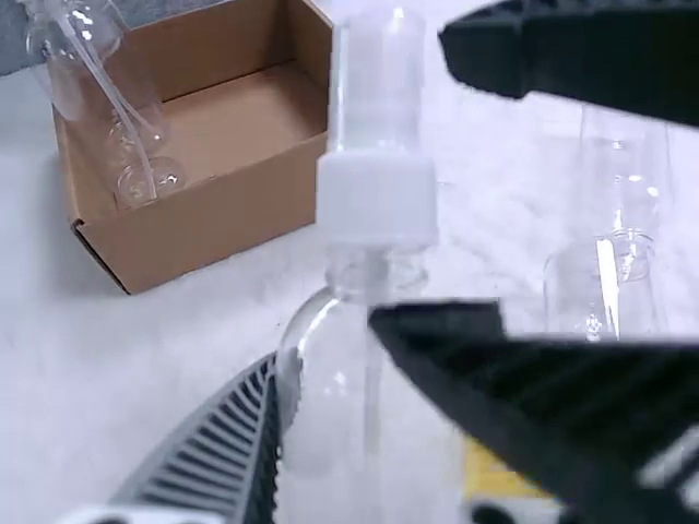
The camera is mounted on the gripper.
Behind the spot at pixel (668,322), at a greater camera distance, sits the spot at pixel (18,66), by 6.7 in.
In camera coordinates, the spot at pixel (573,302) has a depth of 8.7 in.
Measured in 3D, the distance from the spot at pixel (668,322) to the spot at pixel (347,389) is 7.1 in.
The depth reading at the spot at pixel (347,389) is 3.8 in.
